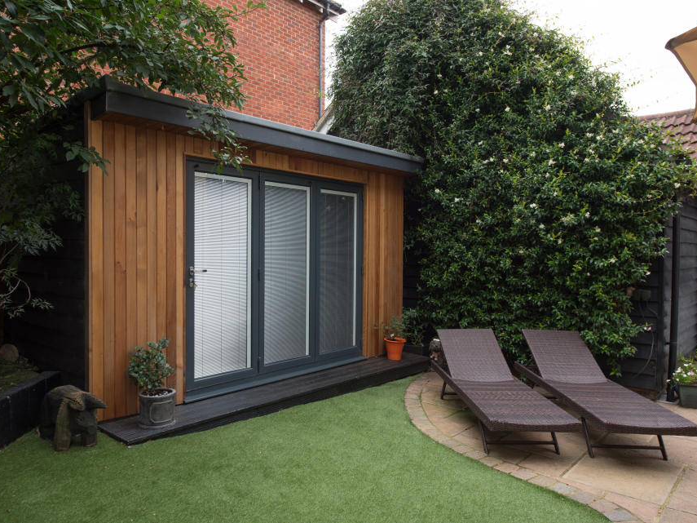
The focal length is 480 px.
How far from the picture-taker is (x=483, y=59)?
5892 mm

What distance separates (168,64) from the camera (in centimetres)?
343

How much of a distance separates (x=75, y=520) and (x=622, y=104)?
20.3 ft

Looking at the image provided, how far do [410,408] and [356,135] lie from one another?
4348 millimetres

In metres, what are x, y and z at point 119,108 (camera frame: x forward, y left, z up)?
(3.42, 1.65, 1.09)

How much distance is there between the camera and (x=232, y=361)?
462 cm

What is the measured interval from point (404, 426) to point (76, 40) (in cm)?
402

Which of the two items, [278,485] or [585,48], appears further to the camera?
[585,48]

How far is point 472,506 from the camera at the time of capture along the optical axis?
9.22 feet

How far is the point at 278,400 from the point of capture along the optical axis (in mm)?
4287

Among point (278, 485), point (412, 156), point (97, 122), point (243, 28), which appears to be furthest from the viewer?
point (243, 28)

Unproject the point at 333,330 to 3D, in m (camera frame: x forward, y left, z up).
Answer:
(5.68, 0.19, -0.81)

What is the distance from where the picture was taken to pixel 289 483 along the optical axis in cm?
301

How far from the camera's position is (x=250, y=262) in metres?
4.73

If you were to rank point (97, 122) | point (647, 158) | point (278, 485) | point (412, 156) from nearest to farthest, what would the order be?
point (278, 485)
point (97, 122)
point (647, 158)
point (412, 156)

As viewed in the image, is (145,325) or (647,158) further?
(647,158)

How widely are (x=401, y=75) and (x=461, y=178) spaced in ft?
5.76

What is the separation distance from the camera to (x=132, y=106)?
3.49 metres

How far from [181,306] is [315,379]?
1.61 metres

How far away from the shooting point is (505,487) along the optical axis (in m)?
3.06

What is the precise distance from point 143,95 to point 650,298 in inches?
208

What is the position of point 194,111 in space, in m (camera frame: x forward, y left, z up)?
(3.70, 1.20, 1.16)
